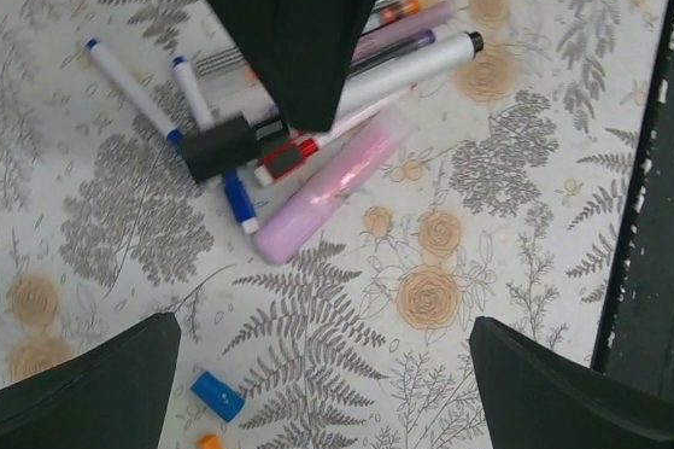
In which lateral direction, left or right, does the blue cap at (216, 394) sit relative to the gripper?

Left for the blue cap at (216, 394).

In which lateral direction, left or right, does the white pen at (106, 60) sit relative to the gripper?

Left for the white pen at (106, 60).

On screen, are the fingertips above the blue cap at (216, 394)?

Yes.

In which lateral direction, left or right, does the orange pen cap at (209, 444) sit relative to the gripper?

Left for the orange pen cap at (209, 444).

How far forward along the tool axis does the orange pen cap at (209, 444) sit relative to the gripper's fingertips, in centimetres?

It's 3.2 centimetres.

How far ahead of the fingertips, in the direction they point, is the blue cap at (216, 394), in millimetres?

54 millimetres along the approach axis.

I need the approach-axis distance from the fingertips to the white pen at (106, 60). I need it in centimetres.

Estimated 20.0 centimetres.

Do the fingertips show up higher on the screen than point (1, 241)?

No.

